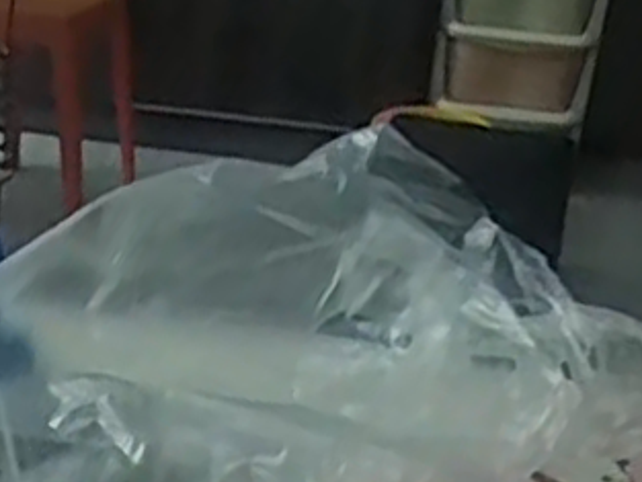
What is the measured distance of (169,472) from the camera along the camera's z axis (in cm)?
42.1

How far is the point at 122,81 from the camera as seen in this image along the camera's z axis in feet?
8.69

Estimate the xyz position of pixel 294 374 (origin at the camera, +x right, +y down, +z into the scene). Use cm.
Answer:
(-1.2, 5.7, 53.3)

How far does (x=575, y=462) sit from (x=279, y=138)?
230.6 centimetres

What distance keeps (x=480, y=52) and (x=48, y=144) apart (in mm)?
953

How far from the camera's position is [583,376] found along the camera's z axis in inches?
18.47

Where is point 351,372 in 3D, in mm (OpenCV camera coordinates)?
(13, 55, 520)

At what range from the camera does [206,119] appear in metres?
2.82

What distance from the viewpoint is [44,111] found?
2.59 metres

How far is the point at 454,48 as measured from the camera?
8.905 ft

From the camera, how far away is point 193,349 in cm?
54.8

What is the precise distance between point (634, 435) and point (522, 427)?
0.06m

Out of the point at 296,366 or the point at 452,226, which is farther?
the point at 452,226

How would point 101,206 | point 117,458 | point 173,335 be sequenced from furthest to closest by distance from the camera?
1. point 173,335
2. point 101,206
3. point 117,458

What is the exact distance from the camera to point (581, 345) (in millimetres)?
465

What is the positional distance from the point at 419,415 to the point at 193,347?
11.8 centimetres

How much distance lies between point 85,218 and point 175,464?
120 millimetres

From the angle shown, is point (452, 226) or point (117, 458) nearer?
point (117, 458)

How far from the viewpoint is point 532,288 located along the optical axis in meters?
0.52

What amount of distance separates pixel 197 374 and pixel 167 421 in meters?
0.13

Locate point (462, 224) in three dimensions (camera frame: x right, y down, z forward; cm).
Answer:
(6.5, -0.7, 58.5)

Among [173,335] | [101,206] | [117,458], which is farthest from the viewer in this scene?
[173,335]
